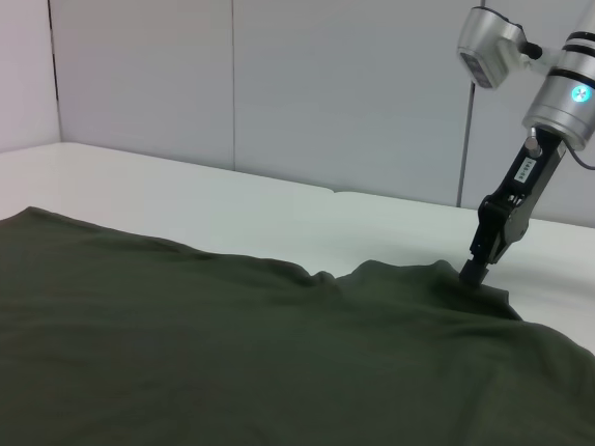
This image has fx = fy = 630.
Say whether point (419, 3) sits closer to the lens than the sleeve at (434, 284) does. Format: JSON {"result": false}
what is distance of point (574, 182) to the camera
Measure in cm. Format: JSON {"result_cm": 78.4}
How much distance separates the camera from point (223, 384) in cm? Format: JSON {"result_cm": 42.7}
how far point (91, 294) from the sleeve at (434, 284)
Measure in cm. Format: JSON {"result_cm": 31.0}
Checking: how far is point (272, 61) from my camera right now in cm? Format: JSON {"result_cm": 92.4}
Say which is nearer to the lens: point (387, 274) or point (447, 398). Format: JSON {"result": "point (447, 398)"}
